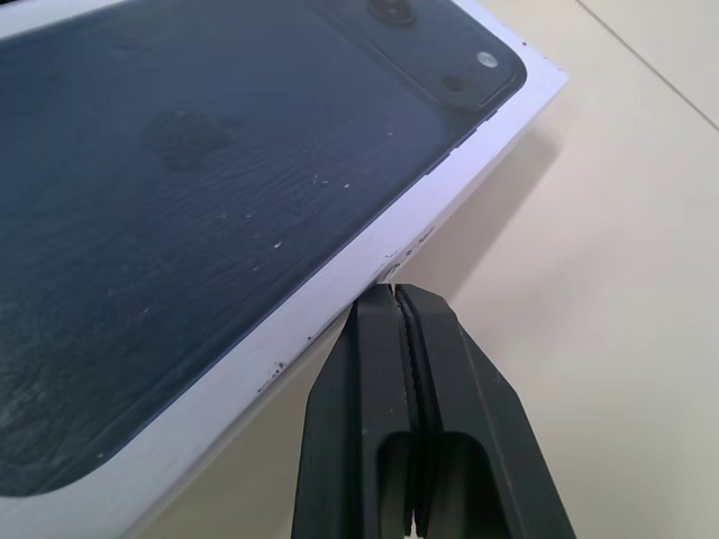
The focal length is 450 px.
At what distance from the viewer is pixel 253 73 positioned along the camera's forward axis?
0.359 ft

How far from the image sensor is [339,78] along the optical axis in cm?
11.6

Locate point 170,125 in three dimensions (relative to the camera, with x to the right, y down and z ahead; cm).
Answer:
(-4.0, -3.2, 9.7)

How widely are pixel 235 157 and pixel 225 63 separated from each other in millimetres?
29

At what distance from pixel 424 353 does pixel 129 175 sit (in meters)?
0.068

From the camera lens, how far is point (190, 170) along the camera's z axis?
93mm

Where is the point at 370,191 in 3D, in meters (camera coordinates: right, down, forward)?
(0.004, -0.018, 0.101)

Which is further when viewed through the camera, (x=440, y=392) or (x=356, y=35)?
(x=356, y=35)

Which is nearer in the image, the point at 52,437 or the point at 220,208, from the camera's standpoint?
the point at 52,437

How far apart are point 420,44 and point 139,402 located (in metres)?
0.120

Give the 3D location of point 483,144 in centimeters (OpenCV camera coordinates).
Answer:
(3.4, -3.3, 11.7)

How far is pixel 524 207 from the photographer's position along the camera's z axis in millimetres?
178

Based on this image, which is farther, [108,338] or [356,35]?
[356,35]

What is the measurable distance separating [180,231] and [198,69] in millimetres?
45

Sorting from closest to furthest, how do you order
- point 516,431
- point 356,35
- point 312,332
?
point 516,431 < point 312,332 < point 356,35

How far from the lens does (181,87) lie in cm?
10.2

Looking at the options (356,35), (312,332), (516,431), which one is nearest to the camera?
(516,431)

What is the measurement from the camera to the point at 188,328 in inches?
3.09

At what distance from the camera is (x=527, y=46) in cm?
14.3

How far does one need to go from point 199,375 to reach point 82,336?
2.1cm

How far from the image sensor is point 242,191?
0.094m

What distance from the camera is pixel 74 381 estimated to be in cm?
7.1
